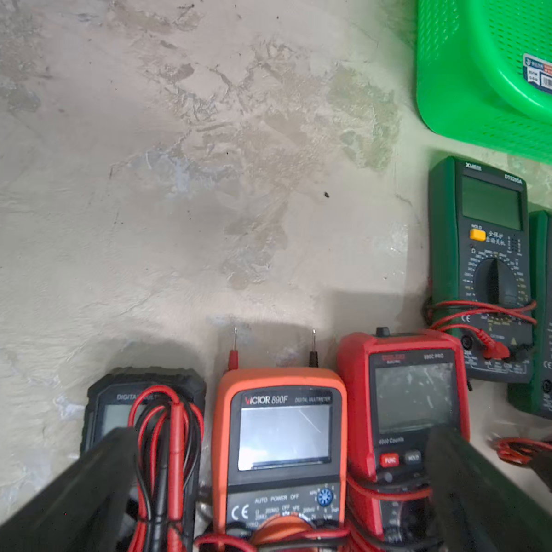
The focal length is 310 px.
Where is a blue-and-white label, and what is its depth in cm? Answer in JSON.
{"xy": [542, 73], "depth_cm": 32.6}
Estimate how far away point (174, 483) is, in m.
0.153
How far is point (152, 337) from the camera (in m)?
0.206
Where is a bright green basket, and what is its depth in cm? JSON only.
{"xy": [480, 106], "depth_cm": 22.4}
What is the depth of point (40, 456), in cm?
18.3
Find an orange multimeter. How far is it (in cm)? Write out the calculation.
Position in the image: (278, 455)
Endpoints: (211, 456), (346, 454)
Apparent span = √((346 - 211)² + (456 - 454)²) = 135 px
True span ≈ 8.0 cm
Distance = focal length × true span / apparent span = 310 × 8.0 / 135 = 18.4 cm
